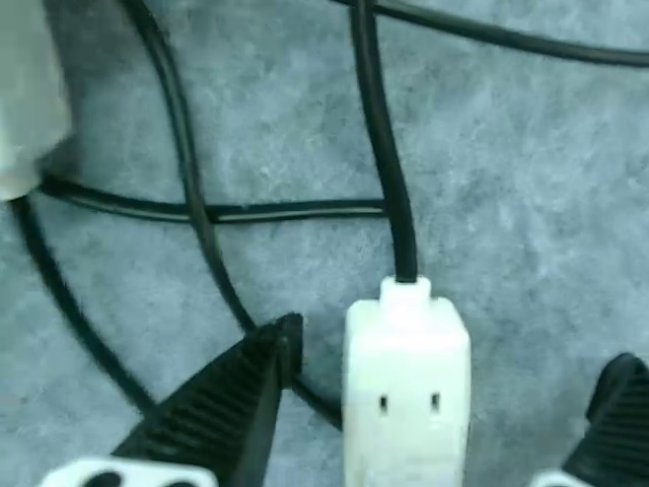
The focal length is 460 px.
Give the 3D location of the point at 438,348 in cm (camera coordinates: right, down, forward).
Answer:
(2.4, 2.4, 10.7)

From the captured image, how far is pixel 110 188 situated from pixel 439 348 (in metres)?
0.092

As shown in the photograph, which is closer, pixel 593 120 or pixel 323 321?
pixel 593 120

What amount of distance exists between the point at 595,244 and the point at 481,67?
51 millimetres

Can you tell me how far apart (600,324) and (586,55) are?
0.067 metres

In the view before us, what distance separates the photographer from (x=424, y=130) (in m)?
0.106

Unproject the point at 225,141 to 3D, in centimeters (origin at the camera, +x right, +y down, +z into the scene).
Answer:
(-2.7, -2.5, 11.1)

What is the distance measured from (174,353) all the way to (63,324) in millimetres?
34

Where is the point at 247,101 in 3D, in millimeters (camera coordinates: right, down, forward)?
(-21, -33, 107)

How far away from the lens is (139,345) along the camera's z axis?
0.446ft

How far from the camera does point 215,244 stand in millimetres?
119

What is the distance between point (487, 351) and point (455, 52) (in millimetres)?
78

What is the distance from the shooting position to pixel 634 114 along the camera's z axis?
3.97 inches

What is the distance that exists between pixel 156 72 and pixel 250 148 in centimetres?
2.7

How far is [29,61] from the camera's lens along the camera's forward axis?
101 mm

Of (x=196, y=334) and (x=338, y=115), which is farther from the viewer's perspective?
(x=196, y=334)

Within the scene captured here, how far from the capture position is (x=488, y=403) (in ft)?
0.435

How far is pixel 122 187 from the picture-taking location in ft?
0.386

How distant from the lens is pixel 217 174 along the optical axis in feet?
0.375

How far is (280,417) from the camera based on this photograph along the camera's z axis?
142mm
